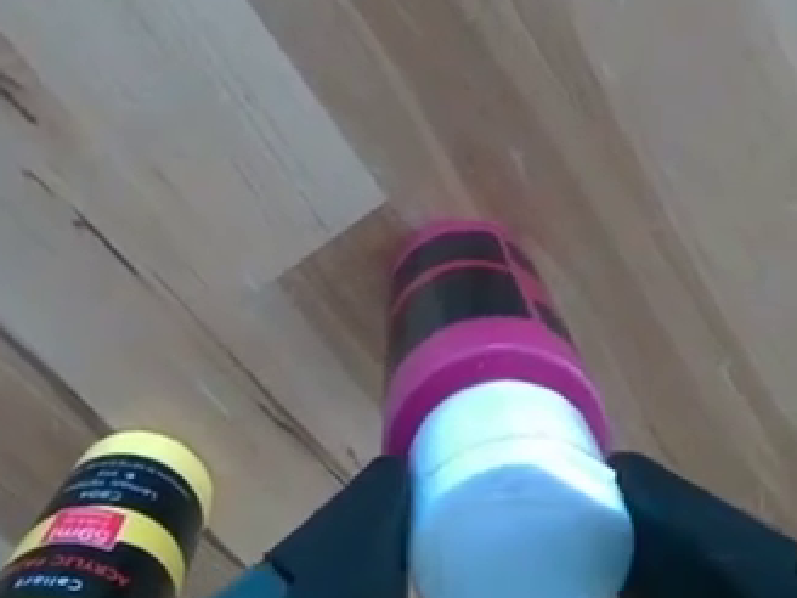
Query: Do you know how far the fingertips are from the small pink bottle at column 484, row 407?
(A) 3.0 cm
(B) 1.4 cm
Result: B
